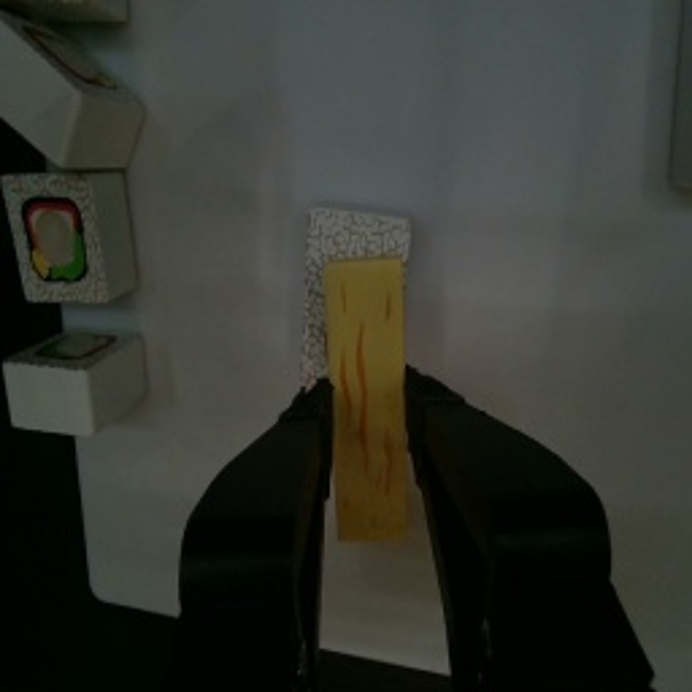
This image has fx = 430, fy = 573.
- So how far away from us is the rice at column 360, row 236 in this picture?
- 15.2 cm
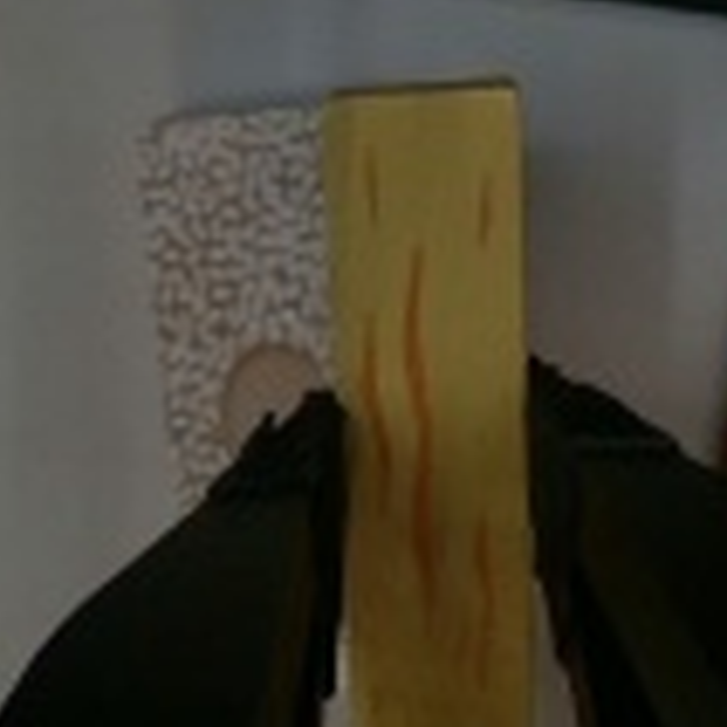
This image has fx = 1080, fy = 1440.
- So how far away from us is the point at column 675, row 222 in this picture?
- 16.3 cm
